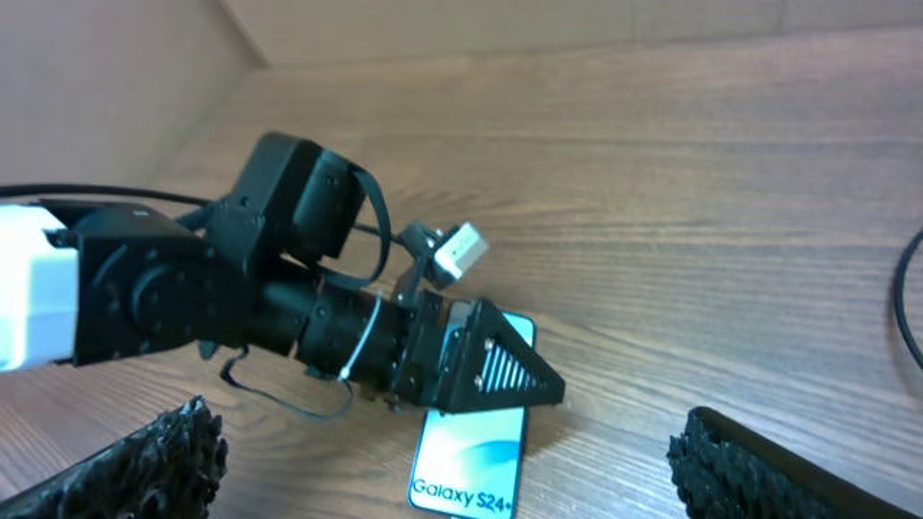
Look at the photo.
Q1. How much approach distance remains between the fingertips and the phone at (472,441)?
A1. ~0.189 m

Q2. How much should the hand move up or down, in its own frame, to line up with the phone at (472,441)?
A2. down: 0.200 m

